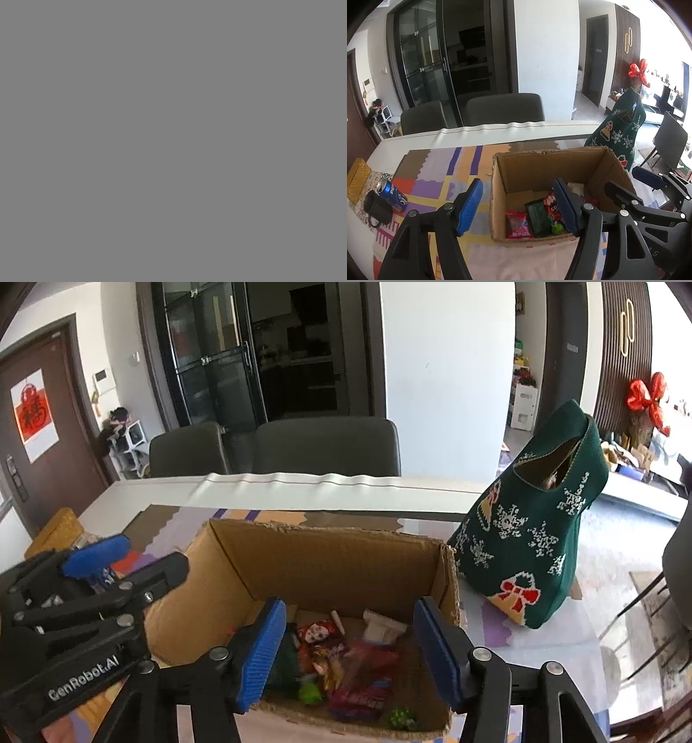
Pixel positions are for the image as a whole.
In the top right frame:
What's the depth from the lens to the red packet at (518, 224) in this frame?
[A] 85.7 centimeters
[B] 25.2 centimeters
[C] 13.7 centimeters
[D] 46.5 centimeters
[B]
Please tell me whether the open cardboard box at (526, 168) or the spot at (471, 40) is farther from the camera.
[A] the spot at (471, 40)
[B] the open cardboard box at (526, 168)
[A]
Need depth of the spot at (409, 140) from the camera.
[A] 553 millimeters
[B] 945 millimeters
[A]
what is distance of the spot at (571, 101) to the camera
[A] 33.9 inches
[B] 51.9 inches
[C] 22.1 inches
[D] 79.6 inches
[B]
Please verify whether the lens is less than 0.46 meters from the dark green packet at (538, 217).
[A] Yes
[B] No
[A]
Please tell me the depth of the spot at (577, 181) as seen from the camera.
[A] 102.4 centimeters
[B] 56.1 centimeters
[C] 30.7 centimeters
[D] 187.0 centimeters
[C]
